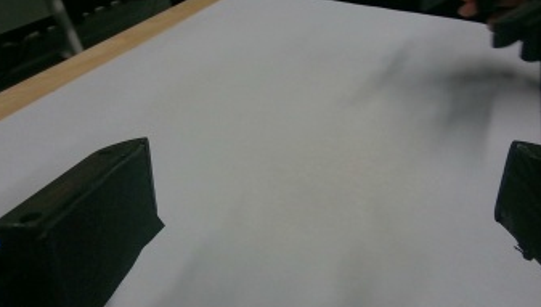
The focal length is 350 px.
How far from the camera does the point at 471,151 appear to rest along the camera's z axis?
306 mm

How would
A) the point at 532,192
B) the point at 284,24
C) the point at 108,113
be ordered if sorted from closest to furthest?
the point at 532,192, the point at 108,113, the point at 284,24

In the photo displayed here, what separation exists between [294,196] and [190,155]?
0.11 meters

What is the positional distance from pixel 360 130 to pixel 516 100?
0.592ft

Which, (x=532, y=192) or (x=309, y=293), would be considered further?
(x=309, y=293)

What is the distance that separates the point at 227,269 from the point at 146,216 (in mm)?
167

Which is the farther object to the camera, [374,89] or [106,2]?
[106,2]

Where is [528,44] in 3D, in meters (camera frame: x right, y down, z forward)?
(0.258, -0.109, 0.325)

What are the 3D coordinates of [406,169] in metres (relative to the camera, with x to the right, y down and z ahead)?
(0.118, 0.014, 0.296)

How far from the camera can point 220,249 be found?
25.2 cm

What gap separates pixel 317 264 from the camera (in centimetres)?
23.9

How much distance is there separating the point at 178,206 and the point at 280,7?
1.362 ft

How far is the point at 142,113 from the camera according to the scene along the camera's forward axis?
376 millimetres

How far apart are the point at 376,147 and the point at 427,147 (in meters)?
0.05

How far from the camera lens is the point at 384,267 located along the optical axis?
0.768 feet

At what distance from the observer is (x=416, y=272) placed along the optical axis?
9.06 inches

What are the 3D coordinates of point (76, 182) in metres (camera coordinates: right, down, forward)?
(-0.037, 0.006, 0.070)

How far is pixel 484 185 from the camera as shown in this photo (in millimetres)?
277

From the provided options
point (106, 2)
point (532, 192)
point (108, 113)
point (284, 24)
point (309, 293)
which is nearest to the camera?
point (532, 192)

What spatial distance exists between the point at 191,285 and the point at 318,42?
0.36 metres

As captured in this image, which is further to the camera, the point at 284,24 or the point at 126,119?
the point at 284,24

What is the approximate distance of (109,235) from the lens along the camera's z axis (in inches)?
2.91

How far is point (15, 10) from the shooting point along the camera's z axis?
4.182ft
